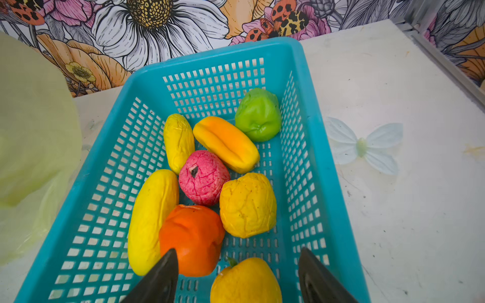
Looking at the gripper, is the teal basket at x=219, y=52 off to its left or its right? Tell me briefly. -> Left!
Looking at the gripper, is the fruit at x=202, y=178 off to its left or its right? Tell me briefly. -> Left!
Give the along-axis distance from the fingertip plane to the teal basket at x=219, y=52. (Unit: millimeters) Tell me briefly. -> Estimated 225 millimetres.
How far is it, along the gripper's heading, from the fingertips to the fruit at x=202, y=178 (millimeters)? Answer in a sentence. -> It's 114 millimetres.
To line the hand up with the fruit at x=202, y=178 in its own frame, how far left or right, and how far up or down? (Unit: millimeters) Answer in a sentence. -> Shift 41 millimetres left and 24 millimetres down.
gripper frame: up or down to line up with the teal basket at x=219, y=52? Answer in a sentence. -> Move up.
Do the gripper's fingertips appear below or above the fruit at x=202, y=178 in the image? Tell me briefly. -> The gripper's fingertips appear below the fruit at x=202, y=178 in the image.
